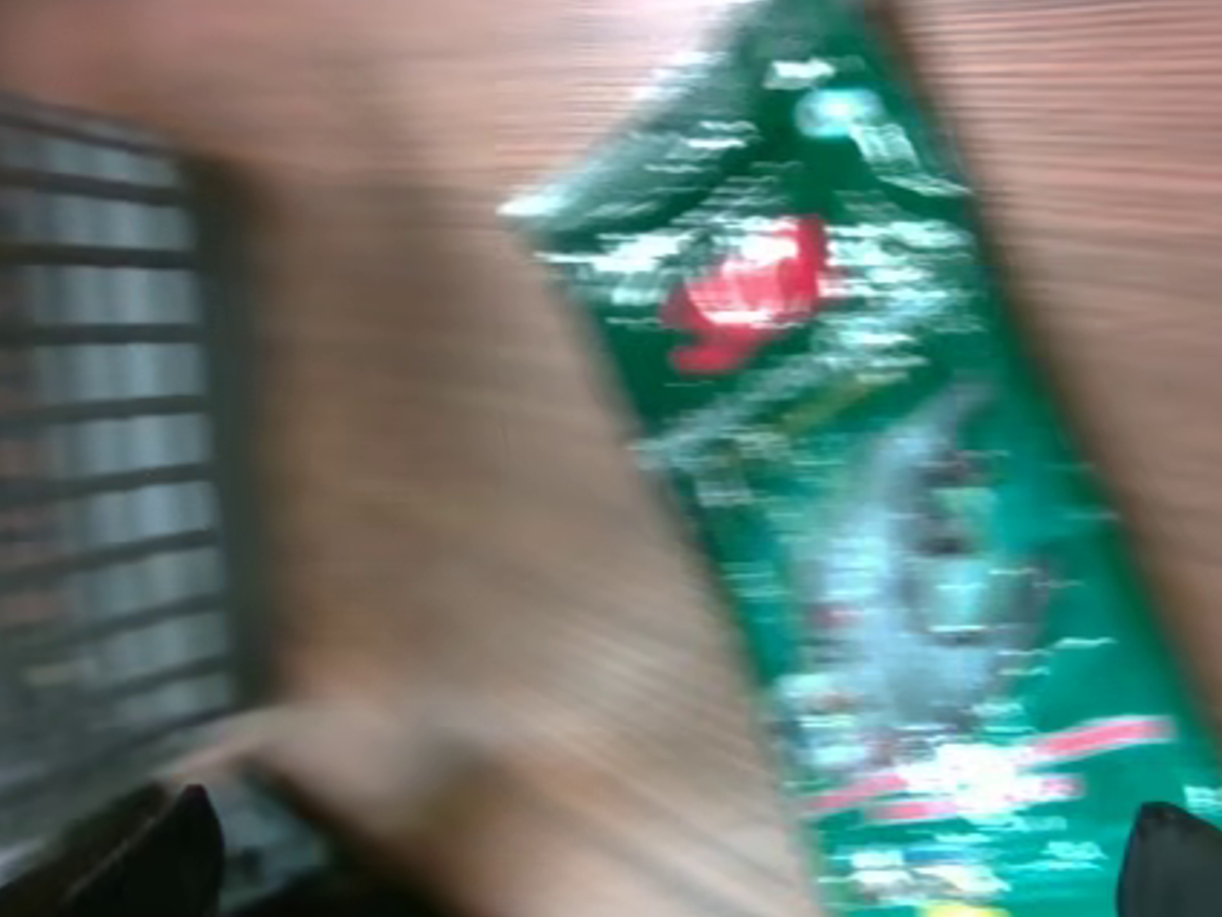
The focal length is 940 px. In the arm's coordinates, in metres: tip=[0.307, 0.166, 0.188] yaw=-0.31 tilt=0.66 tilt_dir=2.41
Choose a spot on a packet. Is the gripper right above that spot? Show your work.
Packet: at (753, 237)
Going straight down, the gripper lands at: (1090, 540)
Error right in the picture ≈ -0.101 m
Error up in the picture ≈ 0.081 m
Picture right, in the arm's axes = (cos(yaw), sin(yaw)) = (cos(-0.31), sin(-0.31)) = (0.952, -0.305)
Picture up, in the arm's axes = (-sin(yaw), cos(yaw)) = (0.305, 0.952)
Move = error right · picture right + error up · picture up = -0.101 · (0.952, -0.305) + 0.081 · (0.305, 0.952) = (-0.071, 0.108) m
Goal = tip + move = (0.307, 0.166) + (-0.071, 0.108) = (0.236, 0.274) m
Distance to move = √((-0.071)² + 0.108²) = 0.129 m
Lined up (within 0.02 m)? 0.129 ≥ 0.02, so no
